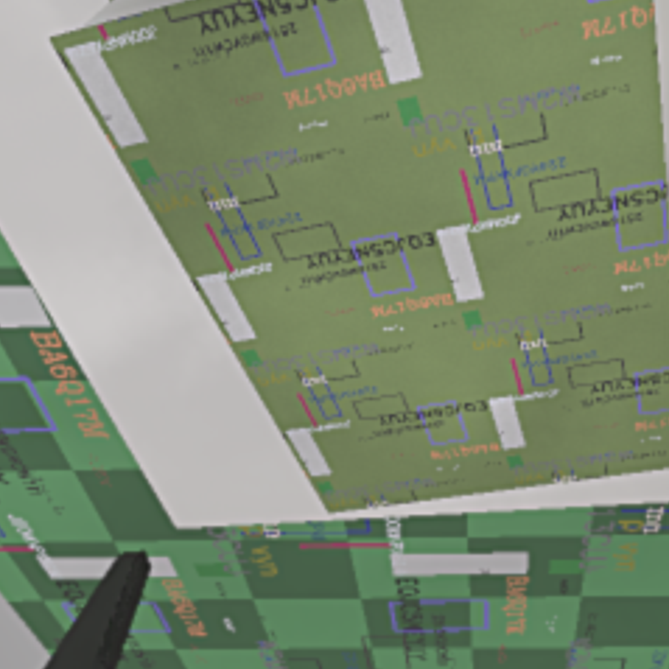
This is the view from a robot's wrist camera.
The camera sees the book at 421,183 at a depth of 16.0 cm.
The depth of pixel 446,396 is 21.1 cm.
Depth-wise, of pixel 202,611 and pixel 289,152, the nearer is pixel 289,152.
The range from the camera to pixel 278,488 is 31.0 cm.
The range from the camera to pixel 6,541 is 36.2 cm.
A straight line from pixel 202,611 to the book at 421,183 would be 30.0 cm long.
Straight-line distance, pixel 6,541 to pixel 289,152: 27.6 cm.
